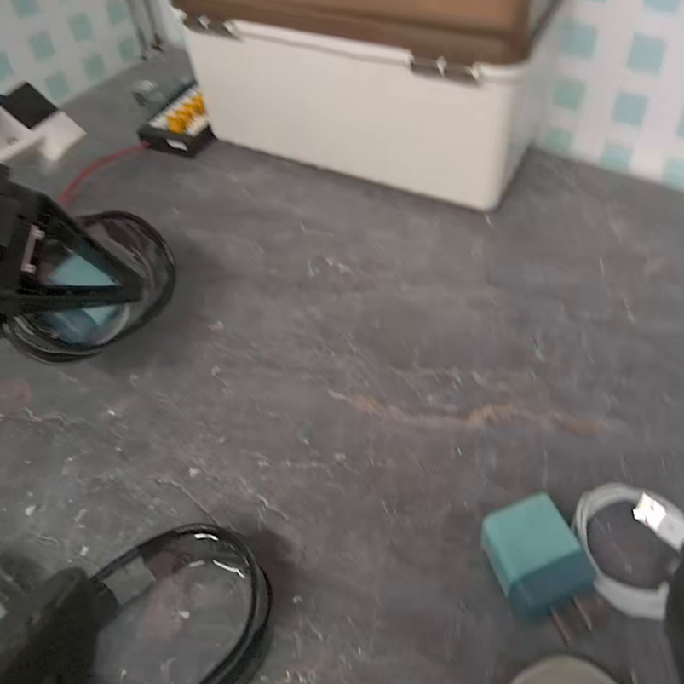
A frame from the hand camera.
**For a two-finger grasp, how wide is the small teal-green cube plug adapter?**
Approx. 45 mm

